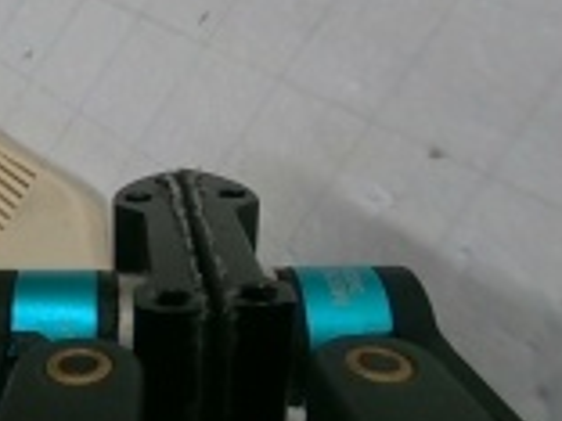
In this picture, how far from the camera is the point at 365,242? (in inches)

4.7

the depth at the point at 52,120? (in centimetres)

16.1

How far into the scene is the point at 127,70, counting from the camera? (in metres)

0.156

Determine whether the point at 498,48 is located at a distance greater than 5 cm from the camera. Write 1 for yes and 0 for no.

1

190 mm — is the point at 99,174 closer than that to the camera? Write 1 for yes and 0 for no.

1

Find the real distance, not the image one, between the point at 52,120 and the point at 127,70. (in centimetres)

2.0

